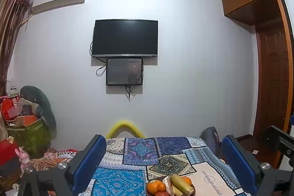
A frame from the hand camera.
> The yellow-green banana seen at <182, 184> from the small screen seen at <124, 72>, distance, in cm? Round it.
~123 cm
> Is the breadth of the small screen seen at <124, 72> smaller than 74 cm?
yes
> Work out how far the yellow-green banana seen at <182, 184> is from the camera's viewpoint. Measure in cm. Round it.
~43 cm
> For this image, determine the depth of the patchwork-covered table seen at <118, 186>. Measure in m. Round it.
~0.47 m
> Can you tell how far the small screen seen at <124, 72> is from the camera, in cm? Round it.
~141 cm
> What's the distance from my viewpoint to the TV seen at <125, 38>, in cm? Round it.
~137 cm
